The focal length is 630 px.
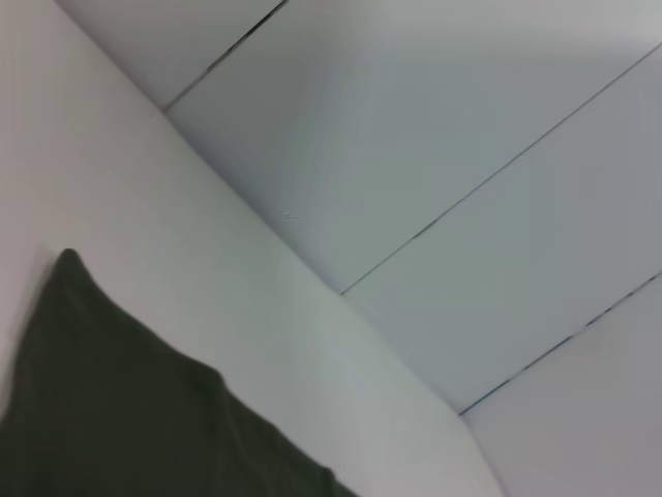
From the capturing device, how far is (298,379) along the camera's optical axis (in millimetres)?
590

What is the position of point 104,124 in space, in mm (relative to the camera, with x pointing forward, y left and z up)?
(624, 215, 125)

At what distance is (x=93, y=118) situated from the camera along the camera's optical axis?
2.000 ft

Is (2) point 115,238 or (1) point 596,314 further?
(1) point 596,314

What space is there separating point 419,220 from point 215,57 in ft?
1.22

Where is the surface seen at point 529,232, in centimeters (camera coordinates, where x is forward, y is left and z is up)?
(97.9, -31.8, 3.0)

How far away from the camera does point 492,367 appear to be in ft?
3.57

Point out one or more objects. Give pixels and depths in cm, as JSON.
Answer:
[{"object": "shirt", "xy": [125, 415], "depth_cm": 33.4}]

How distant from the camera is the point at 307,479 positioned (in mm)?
463

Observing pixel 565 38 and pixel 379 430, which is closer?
pixel 379 430

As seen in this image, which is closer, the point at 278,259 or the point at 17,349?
the point at 17,349

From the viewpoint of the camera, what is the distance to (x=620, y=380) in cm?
99.0

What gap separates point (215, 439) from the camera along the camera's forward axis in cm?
39.4

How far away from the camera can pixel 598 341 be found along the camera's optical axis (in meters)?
1.05

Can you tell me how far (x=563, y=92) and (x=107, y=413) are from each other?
2.567ft

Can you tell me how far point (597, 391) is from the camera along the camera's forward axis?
100.1 centimetres

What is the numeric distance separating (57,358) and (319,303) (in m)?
0.55

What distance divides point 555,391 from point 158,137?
0.75 meters
